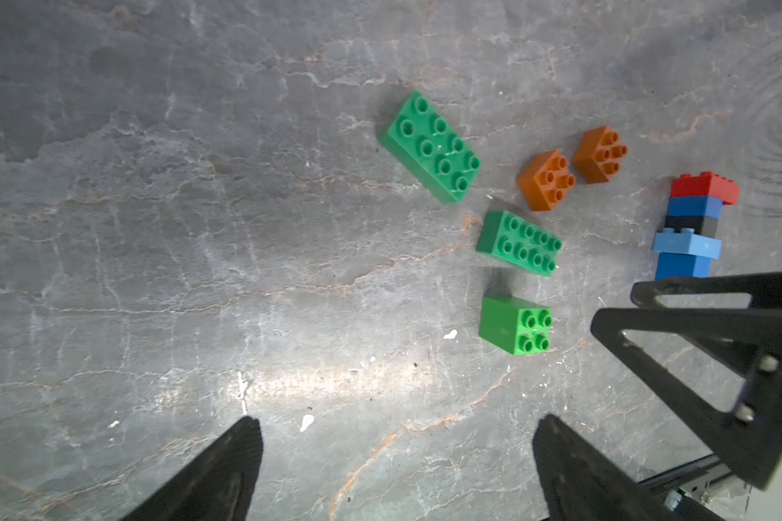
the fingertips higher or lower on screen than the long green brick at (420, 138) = Lower
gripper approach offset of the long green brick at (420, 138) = 5.0 in
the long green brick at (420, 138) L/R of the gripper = Right
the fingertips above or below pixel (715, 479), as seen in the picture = Above
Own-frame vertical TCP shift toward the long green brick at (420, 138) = Up
